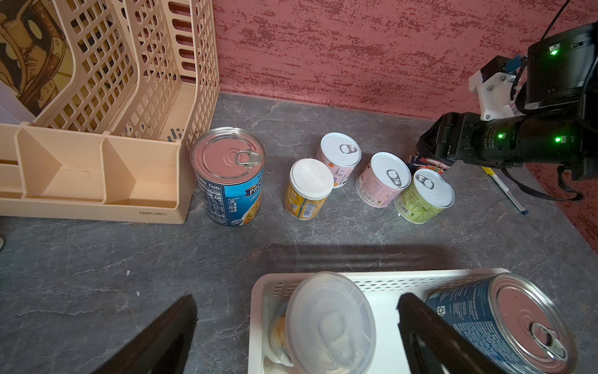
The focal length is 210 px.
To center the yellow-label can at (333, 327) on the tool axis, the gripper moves 1.0 in to the right and 2.4 in down.
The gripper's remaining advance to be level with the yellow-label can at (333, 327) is 1.0 in.
